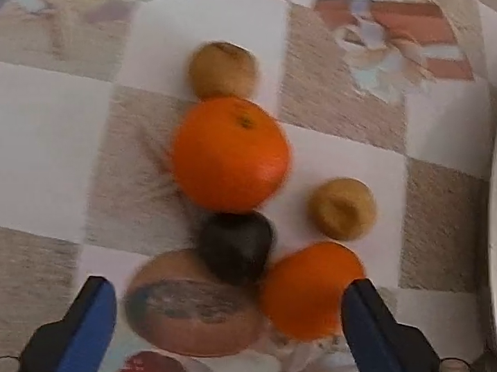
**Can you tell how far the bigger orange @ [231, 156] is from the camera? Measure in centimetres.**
About 13.0cm from the camera.

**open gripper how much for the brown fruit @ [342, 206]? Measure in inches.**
Approximately 1.0in.

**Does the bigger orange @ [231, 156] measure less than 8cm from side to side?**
yes

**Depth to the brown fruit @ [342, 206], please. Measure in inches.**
About 6.0in from the camera.

